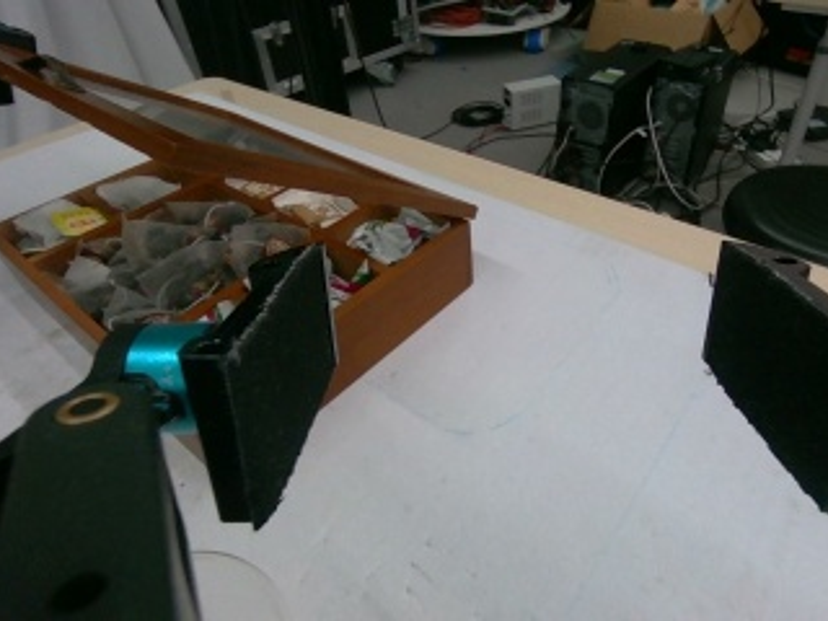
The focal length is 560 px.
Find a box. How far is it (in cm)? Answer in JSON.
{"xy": [676, 27], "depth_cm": 218.0}
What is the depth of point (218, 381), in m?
0.072
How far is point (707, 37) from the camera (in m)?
2.198
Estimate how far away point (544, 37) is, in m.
2.782
